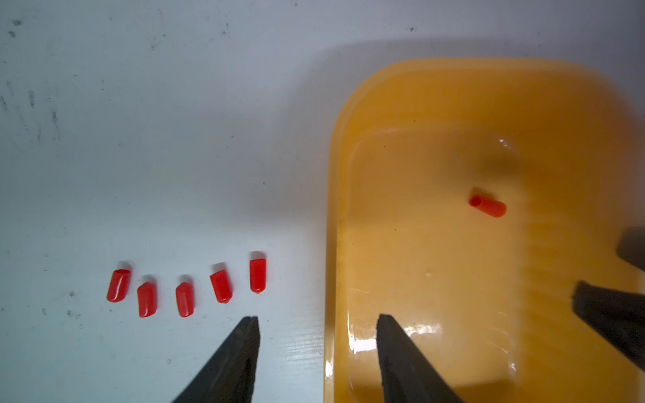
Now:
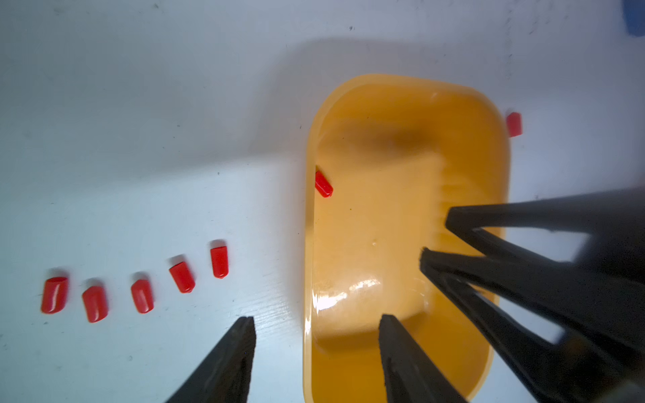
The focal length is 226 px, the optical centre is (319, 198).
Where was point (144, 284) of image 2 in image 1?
[187, 288]
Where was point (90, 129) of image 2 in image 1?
[163, 140]
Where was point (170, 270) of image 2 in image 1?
[211, 277]
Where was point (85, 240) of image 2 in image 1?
[147, 239]
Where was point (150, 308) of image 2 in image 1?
[190, 313]
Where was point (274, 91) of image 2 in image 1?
[323, 100]
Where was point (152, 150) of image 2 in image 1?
[208, 159]
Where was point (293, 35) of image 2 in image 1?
[346, 43]
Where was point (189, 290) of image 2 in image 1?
[226, 301]
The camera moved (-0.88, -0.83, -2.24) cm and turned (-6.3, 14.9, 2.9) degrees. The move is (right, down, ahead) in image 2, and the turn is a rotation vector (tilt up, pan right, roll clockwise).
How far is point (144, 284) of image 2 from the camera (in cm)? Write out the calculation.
Same point in image 1: (187, 288)
Lens distortion: small
Without the rotation = (187, 288) rotated by (6.3, -14.9, -2.9) degrees = (106, 285)
Parallax in x = 106 - 144 = -38 px
Pixels from centre = 106 - 319 = -213 px
Depth = (focal length · move right - pixels from centre · move ahead) / parallax = (226 · (-0.88) - (-213) · (-2.24)) / (-38) = (-198.88 - 477.12) / (-38) = -676 / (-38) = 17.8 cm
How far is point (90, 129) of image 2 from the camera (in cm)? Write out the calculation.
Same point in image 1: (163, 140)
Lens distortion: small
Without the rotation = (163, 140) rotated by (6.3, -14.9, -2.9) degrees = (40, 105)
Parallax in x = 40 - 90 = -50 px
Pixels from centre = 40 - 319 = -279 px
Depth = (focal length · move right - pixels from centre · move ahead) / parallax = (226 · (-0.88) - (-279) · (-2.24)) / (-50) = (-198.88 - 624.96) / (-50) = -823.84 / (-50) = 16.5 cm
